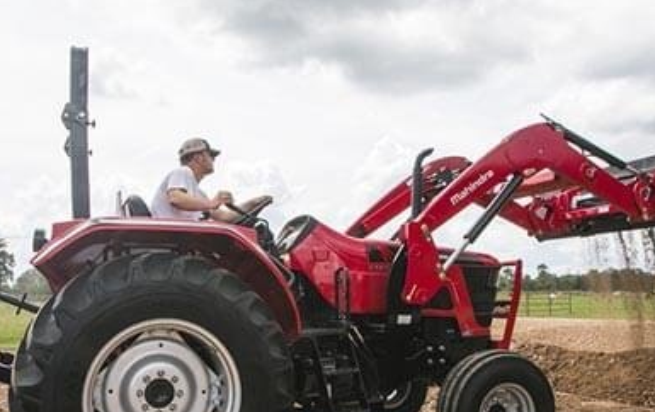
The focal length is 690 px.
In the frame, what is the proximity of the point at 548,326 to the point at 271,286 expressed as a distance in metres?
11.0

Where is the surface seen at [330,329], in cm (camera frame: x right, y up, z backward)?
(2, -80, -437)

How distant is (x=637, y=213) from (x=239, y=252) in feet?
10.3

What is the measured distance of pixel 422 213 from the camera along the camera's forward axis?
15.5 ft

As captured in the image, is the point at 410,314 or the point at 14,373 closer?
the point at 14,373

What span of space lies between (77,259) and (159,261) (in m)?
0.84

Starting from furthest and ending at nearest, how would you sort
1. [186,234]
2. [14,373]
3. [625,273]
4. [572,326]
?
[572,326] > [625,273] > [186,234] > [14,373]

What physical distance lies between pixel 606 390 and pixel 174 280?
5603 millimetres

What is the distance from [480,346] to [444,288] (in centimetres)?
56

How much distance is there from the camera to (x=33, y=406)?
295 centimetres

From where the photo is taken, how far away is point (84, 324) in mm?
3095

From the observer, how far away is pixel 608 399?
7.03 meters

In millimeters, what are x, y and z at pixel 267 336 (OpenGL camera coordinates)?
(-302, -660, -3415)

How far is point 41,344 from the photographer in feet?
9.90

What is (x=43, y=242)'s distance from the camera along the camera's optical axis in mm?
3982

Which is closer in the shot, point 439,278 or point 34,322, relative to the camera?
point 34,322

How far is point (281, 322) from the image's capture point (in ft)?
13.5

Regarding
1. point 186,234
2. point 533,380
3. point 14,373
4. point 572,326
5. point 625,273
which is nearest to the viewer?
point 14,373

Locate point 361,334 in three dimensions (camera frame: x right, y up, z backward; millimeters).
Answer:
(235, -904, -4782)

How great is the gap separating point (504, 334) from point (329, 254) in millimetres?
1588

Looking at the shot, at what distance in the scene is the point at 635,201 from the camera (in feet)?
17.3

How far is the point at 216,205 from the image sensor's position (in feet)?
13.7

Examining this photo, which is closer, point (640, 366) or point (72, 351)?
point (72, 351)
